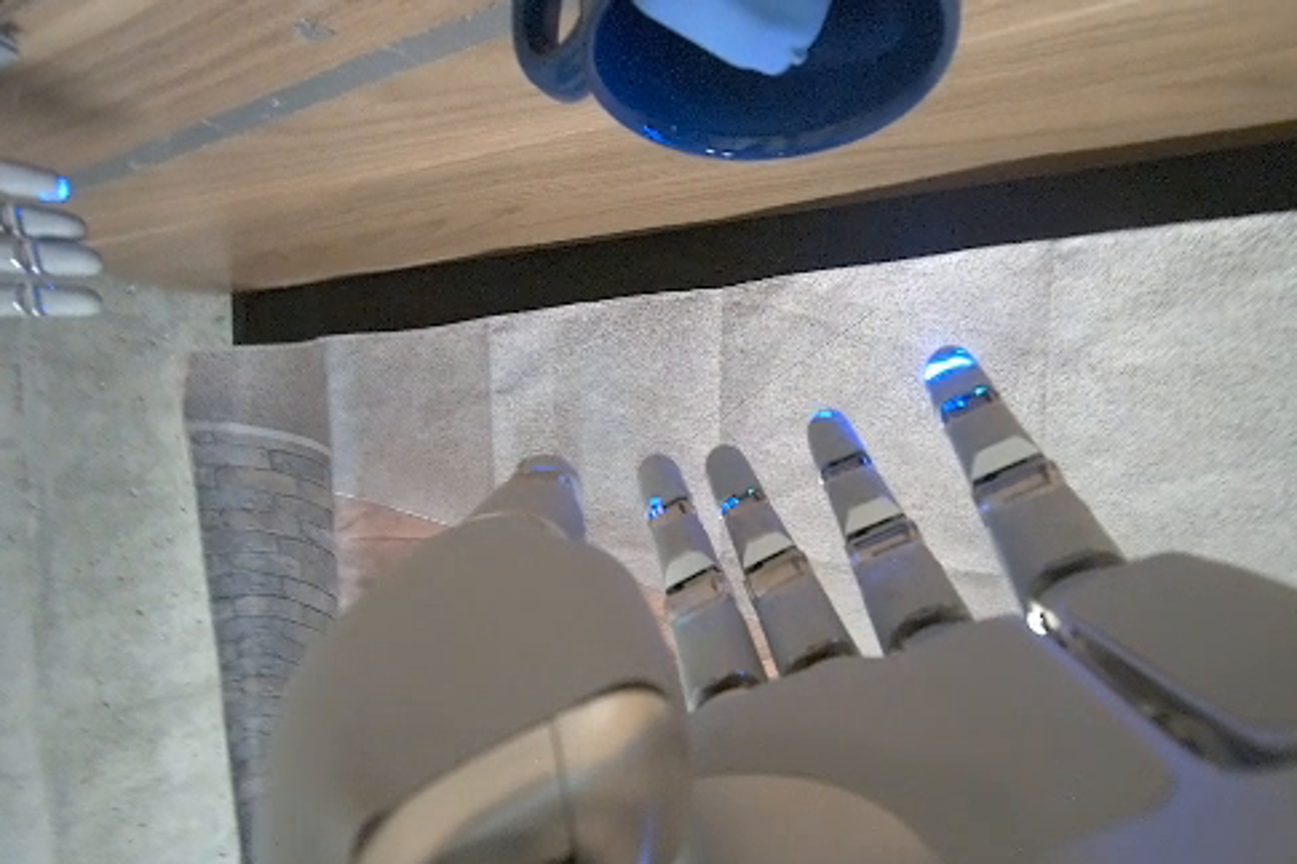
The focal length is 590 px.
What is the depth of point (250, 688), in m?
0.73
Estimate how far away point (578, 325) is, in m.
0.51
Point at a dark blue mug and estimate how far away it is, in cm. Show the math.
Pixel: (712, 108)
Edge pixels: (533, 80), (937, 80)
Apparent size = 937 - 533 = 404 px
Real size ~ 10.7 cm
Depth = focal length * real size / apparent size = 590 * 10.7 / 404 = 15.6 cm
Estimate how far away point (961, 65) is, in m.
0.30
